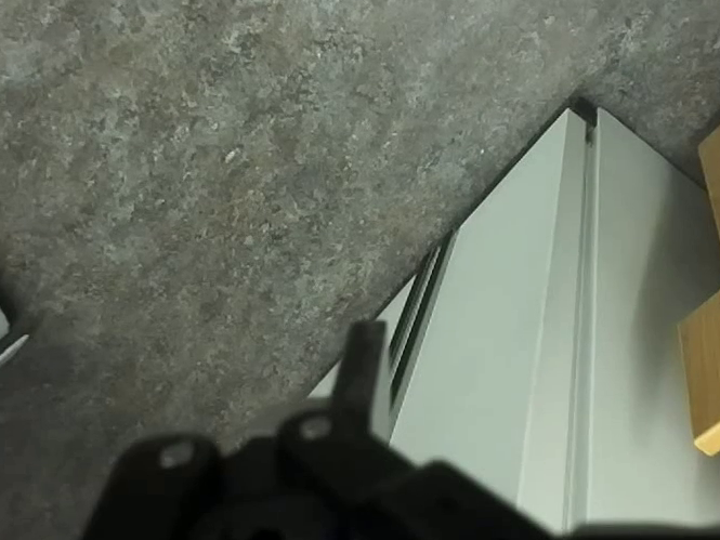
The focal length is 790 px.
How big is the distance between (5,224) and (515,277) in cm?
130.3

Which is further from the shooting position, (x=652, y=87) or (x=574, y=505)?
(x=652, y=87)

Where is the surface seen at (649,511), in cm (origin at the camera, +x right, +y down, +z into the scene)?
(22.4, 18.8, 60.2)

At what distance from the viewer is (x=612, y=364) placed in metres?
0.725

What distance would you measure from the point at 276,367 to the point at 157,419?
38.2 centimetres

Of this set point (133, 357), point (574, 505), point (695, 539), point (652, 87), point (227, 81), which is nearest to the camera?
point (695, 539)

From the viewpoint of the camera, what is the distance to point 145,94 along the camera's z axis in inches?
60.54

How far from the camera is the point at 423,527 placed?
0.088m

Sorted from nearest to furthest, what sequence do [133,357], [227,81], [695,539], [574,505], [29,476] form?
1. [695,539]
2. [574,505]
3. [227,81]
4. [133,357]
5. [29,476]

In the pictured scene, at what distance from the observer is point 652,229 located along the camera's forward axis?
3.361 feet

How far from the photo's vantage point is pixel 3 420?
6.965ft

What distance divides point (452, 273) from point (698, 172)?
19.19 inches

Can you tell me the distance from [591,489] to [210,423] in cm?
148.0

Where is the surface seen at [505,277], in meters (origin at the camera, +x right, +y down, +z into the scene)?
(0.170, 0.009, 0.915)

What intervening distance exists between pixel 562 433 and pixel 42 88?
1.331 meters

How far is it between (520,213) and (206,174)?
29.66 inches

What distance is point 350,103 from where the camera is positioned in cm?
142.8

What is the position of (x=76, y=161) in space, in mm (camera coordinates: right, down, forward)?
(-564, -219, 1659)

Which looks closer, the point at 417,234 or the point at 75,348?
the point at 417,234

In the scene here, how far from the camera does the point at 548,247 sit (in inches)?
33.26

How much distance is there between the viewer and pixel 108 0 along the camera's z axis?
1.463 metres

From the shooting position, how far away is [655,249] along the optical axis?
0.980 meters

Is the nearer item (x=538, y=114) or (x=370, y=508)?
(x=370, y=508)
